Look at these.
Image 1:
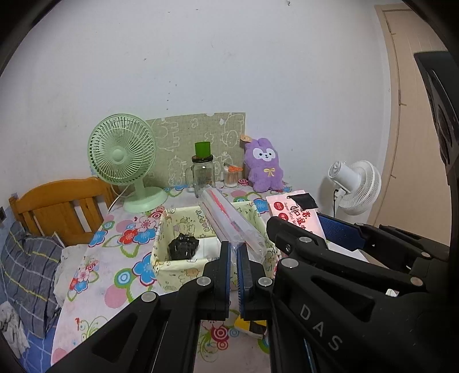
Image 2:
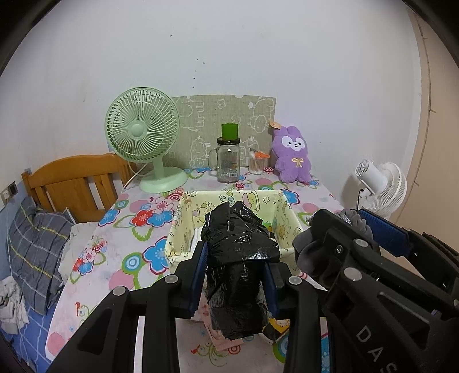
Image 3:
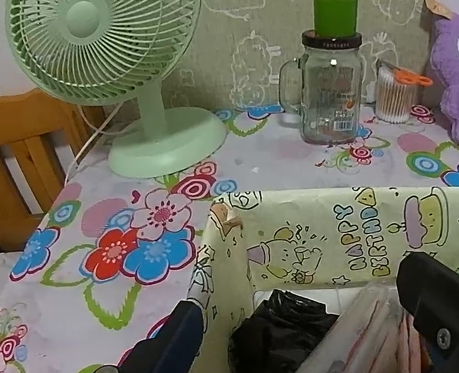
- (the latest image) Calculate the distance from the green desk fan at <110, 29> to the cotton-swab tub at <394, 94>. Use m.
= 0.375
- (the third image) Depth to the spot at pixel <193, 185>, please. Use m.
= 0.392
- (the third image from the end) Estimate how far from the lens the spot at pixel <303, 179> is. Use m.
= 0.843
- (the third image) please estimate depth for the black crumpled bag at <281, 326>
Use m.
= 0.159
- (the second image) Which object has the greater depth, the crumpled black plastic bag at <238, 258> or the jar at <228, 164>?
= jar
